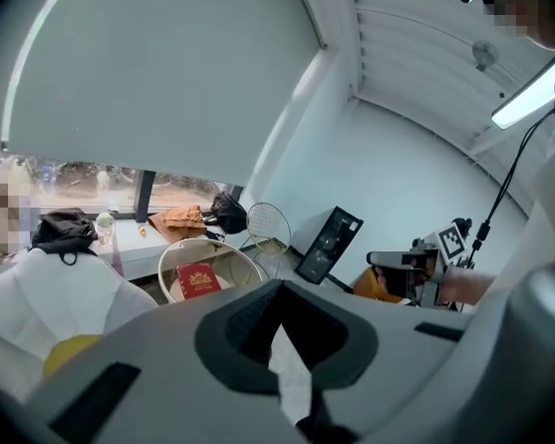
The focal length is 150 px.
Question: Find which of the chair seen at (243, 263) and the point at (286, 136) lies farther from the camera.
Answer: The point at (286, 136).

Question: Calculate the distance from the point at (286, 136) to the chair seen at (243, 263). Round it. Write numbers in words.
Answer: One hundred nineteen centimetres.

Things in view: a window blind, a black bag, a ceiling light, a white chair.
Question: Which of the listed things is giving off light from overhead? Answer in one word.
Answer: Light

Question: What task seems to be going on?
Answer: Unclear, perhaps handling items with hand-held grippers

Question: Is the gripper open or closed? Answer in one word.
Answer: Unclear

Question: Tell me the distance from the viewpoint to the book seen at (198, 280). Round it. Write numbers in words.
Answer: Sixty-four centimetres.

